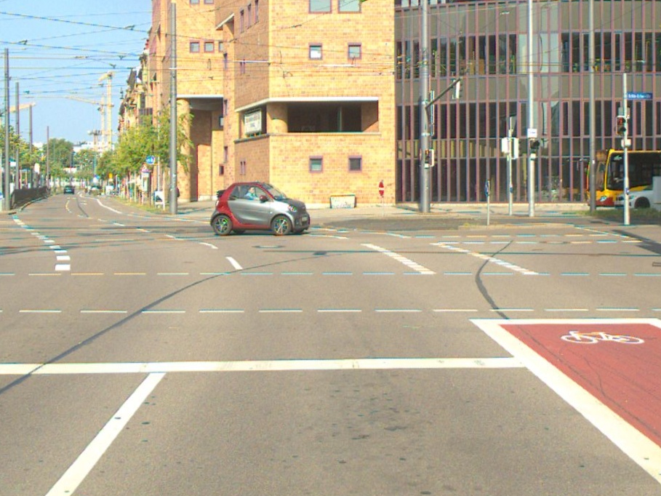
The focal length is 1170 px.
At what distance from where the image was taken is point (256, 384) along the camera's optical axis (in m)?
8.85

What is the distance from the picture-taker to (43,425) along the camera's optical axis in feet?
24.2

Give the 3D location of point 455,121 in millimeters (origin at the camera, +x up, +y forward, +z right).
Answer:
(7252, 70458, 7542)

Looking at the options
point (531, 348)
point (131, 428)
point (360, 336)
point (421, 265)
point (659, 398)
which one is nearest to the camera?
point (131, 428)

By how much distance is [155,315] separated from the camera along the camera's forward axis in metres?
13.4

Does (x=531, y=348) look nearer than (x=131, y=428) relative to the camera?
No

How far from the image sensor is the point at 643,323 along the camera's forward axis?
1286cm

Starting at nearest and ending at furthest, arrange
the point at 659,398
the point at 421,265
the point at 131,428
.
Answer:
the point at 131,428 → the point at 659,398 → the point at 421,265

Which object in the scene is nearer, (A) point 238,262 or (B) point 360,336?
(B) point 360,336

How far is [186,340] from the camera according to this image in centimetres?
1129

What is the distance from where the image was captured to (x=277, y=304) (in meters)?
14.7

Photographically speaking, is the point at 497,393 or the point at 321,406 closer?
the point at 321,406

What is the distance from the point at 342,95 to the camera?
7192 cm

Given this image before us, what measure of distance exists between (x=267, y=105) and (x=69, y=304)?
59.8m

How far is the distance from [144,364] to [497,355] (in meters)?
3.06

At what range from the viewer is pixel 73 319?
1303 centimetres

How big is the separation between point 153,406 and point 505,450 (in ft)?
8.26

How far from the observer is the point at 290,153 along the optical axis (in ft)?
237

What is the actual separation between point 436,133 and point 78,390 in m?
63.2

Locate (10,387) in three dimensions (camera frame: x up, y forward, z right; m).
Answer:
(-0.97, 8.71, -2.35)

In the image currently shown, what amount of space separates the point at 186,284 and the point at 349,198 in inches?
2108

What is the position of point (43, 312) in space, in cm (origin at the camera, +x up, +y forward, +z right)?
(-70, 1364, -331)

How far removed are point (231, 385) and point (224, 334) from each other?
2883mm
